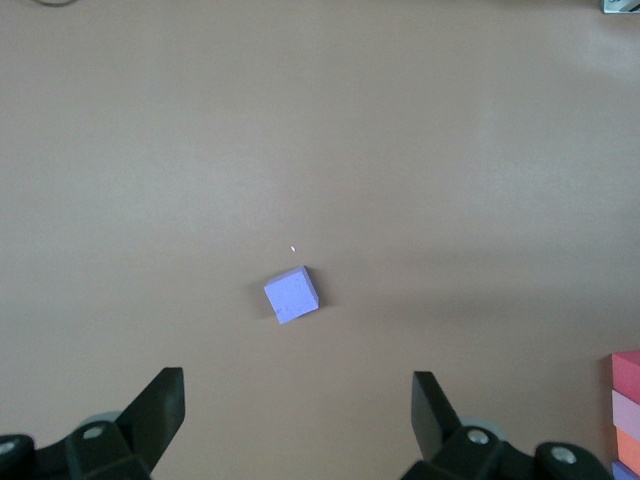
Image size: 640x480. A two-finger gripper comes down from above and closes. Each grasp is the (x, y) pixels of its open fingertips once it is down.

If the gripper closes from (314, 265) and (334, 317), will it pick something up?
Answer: No

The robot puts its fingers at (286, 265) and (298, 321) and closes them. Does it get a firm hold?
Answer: Yes

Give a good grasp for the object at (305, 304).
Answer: [[268, 304], [317, 281]]

